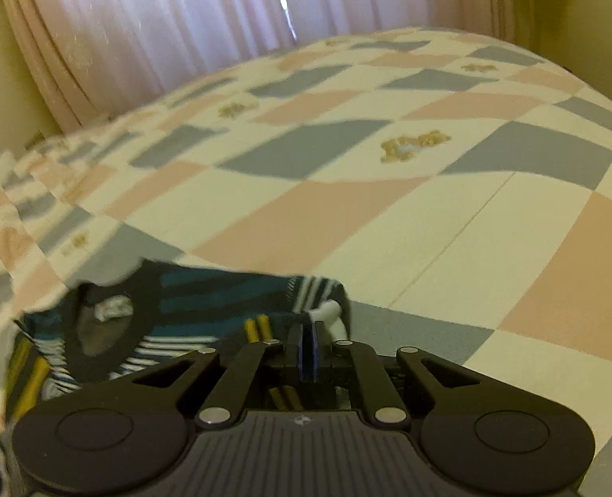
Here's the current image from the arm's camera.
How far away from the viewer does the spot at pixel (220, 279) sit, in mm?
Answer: The spot at pixel (220, 279) lies at roughly 212 millimeters from the camera.
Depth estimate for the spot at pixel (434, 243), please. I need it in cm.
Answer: The spot at pixel (434, 243) sits 17.8 centimeters from the camera.
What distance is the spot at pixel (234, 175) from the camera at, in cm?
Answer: The spot at pixel (234, 175) lies at roughly 34.3 centimeters from the camera.
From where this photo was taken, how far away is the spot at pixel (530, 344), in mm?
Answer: Measured from the camera, the spot at pixel (530, 344) is 116 millimeters away.
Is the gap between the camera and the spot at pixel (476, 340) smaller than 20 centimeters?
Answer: Yes.
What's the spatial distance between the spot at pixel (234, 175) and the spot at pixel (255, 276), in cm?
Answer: The actual distance between the spot at pixel (234, 175) and the spot at pixel (255, 276) is close to 18.3 centimeters.
